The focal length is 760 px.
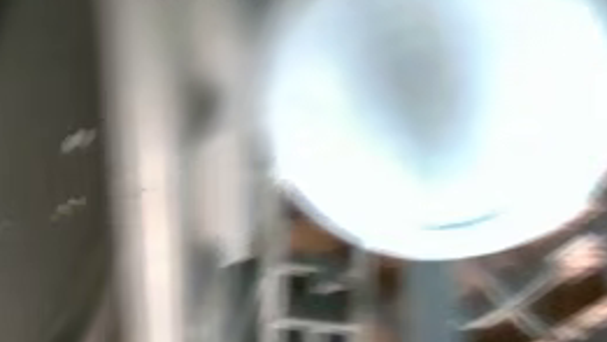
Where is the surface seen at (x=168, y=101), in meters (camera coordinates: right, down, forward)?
(-0.023, -0.012, 0.126)

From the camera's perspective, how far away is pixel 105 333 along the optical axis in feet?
0.89

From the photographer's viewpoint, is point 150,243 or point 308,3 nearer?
point 308,3

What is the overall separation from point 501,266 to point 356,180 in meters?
0.12

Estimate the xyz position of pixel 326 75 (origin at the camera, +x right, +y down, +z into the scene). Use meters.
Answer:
(0.003, -0.015, 0.116)

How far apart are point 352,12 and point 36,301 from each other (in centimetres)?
20.4

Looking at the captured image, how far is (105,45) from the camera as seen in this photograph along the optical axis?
0.743 ft

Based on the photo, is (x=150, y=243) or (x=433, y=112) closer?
(x=433, y=112)

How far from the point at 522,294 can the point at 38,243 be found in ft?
0.53

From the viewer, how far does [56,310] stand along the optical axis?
272mm

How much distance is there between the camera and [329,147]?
122 millimetres

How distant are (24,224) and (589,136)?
0.20m

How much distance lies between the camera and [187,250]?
145 mm

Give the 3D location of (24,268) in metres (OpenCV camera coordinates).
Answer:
(-0.099, 0.034, 0.266)

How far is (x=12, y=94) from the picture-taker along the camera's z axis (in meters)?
0.24

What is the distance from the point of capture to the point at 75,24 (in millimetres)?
225

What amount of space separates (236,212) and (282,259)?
2.70 inches

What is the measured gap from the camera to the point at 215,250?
0.544 ft

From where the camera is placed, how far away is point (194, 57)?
0.460ft

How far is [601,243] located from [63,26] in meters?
0.17
